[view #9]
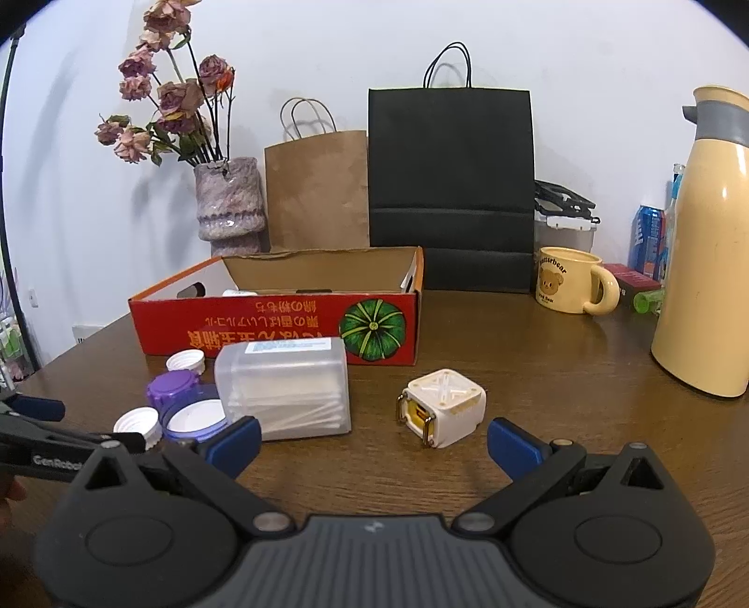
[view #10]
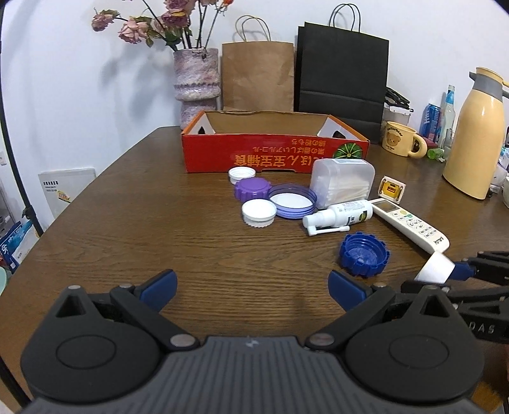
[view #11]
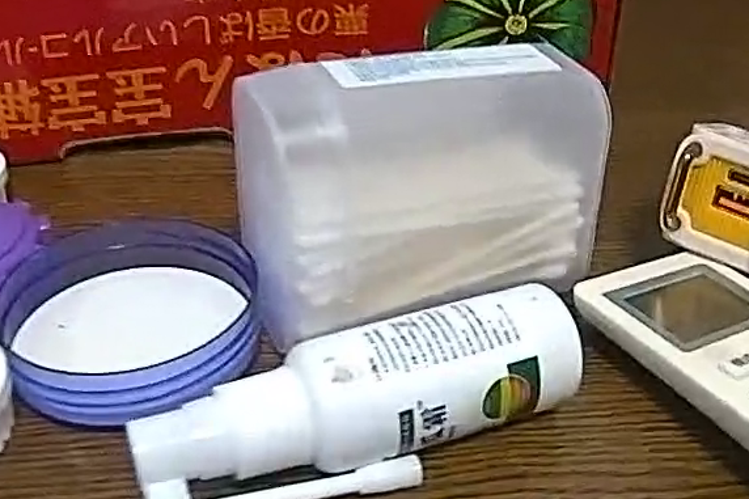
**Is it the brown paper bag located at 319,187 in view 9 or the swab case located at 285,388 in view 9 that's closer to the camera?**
Closer: the swab case

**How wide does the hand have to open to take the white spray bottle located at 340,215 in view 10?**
Roughly 3.3 centimeters.

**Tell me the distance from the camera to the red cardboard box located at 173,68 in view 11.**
30.8 centimeters from the camera.

